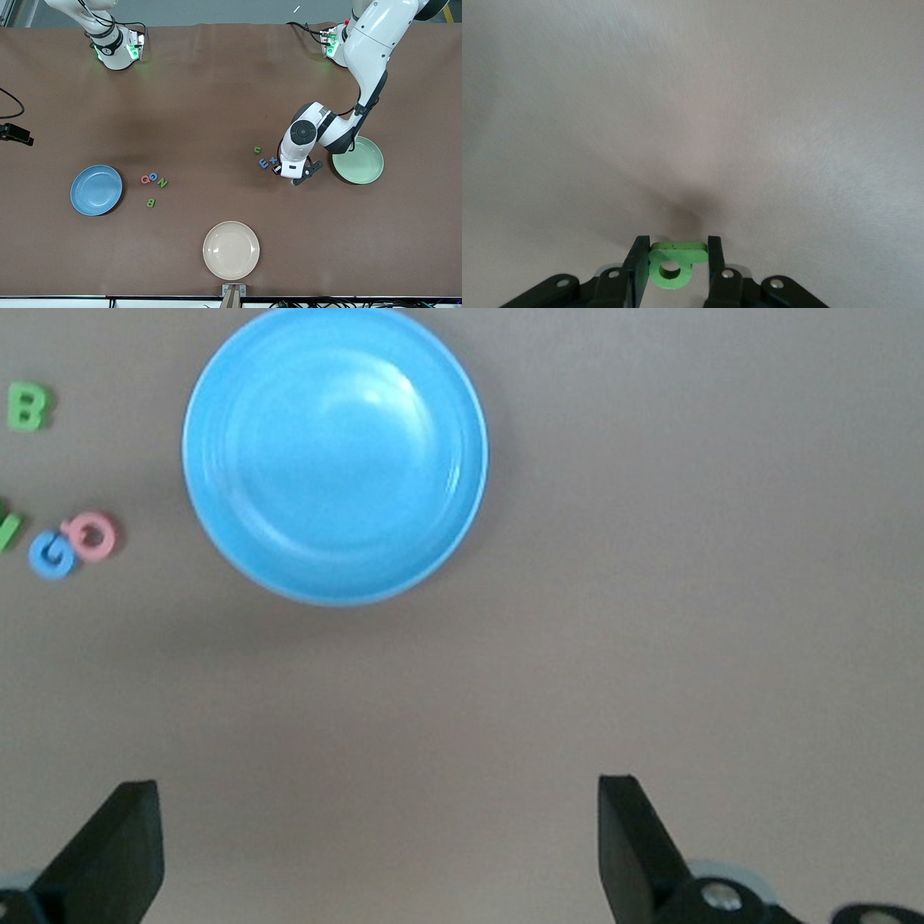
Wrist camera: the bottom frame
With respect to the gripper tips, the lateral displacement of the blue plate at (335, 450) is 1.9 inches to the left.
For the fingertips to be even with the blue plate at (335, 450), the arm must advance 13.6 inches.
